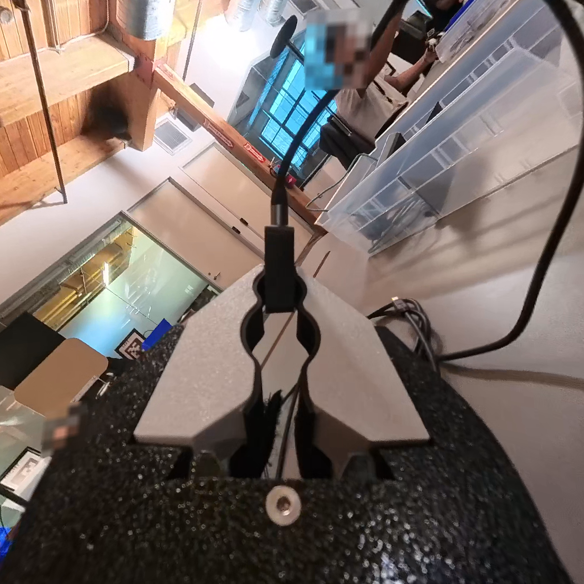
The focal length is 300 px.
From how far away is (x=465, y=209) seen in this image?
0.348 metres

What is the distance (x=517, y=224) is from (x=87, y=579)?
325 mm

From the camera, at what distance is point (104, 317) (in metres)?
3.511

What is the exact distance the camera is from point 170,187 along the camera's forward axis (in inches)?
177.12

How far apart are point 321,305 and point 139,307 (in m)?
4.154

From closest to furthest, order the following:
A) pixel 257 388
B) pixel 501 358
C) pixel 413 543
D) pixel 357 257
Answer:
pixel 413 543
pixel 257 388
pixel 501 358
pixel 357 257

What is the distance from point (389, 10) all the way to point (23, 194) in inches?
182.69

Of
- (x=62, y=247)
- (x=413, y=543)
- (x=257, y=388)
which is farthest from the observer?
(x=62, y=247)

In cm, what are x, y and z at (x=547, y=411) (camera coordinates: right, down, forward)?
(12.4, 5.9, 15.1)

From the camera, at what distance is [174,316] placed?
12.904 feet

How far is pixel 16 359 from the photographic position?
123.9 centimetres

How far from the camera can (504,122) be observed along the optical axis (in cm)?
27.7

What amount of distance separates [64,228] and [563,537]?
455.3 centimetres

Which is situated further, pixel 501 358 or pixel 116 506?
pixel 501 358

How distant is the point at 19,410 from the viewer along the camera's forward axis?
2.883 m

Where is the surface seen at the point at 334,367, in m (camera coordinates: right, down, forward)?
(0.011, 0.021, 0.081)

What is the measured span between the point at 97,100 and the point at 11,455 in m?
4.150

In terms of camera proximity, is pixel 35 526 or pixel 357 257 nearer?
pixel 35 526

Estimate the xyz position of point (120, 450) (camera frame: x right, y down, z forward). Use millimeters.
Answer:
(-35, 32, 59)

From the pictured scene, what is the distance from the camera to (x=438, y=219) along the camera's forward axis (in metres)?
0.382

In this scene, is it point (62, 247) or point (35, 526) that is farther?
point (62, 247)

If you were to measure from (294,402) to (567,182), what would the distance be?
32.4 centimetres

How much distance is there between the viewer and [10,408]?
2870mm
